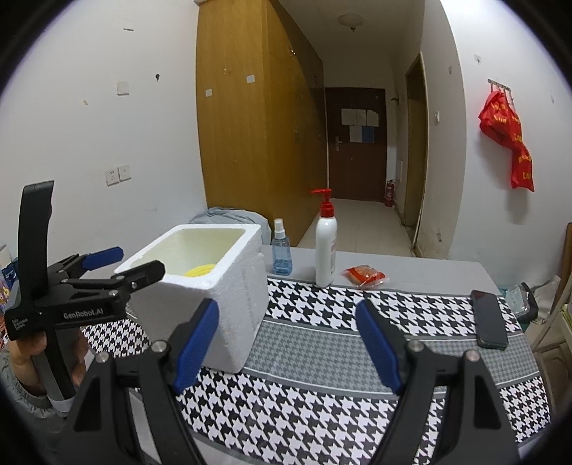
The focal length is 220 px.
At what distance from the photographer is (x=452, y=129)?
3.227ft

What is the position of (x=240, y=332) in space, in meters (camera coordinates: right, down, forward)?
(-0.060, 0.115, 0.263)

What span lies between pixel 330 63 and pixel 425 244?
3368mm

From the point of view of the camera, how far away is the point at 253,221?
1502mm

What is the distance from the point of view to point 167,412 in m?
0.04

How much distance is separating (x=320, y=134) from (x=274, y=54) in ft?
6.27

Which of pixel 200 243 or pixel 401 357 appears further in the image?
pixel 200 243

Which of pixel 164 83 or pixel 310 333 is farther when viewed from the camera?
pixel 164 83

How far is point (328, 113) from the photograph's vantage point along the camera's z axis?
3.27 meters

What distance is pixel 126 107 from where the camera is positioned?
81.3 centimetres

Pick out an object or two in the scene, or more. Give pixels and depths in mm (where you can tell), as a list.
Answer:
- blue spray bottle (281,250): 483 mm
- white pump bottle (326,243): 406 mm
- foam box (232,297): 243 mm
- dark phone (489,324)
- red snack packet (363,274): 441 mm

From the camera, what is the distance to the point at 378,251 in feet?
6.83

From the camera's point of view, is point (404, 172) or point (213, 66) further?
point (404, 172)

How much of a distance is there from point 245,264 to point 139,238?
1.19 meters

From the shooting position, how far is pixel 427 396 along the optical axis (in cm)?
4.8

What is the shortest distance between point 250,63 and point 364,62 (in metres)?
2.85

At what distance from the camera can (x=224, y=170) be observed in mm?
1541

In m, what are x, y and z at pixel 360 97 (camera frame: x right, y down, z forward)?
(1.240, -2.453, 2.951)
